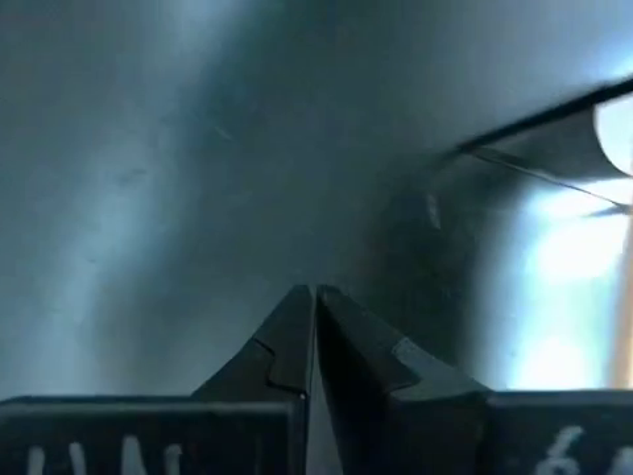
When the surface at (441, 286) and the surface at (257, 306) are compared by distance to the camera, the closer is the surface at (257, 306).
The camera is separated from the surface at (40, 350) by 24.4 centimetres.
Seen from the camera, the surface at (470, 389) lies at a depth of 6.2 centimetres.
